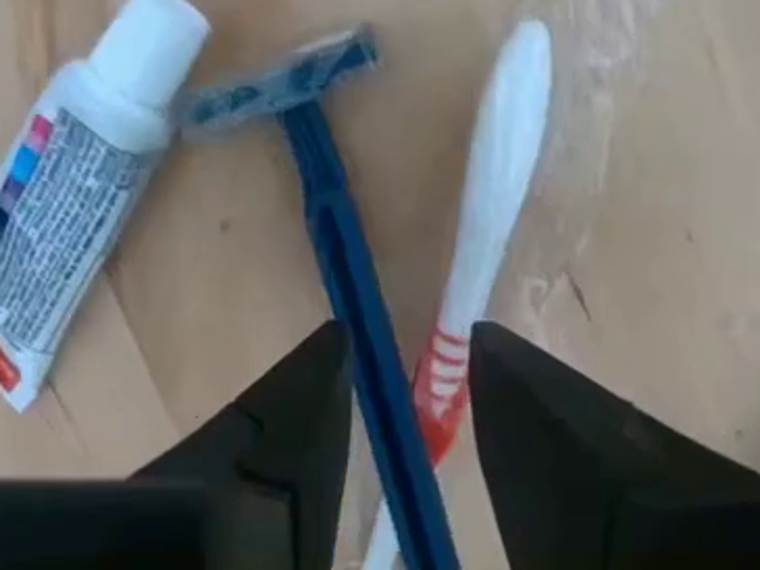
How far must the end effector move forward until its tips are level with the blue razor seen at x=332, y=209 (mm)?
32 mm

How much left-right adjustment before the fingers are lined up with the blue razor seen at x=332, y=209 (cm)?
left 1.6 cm

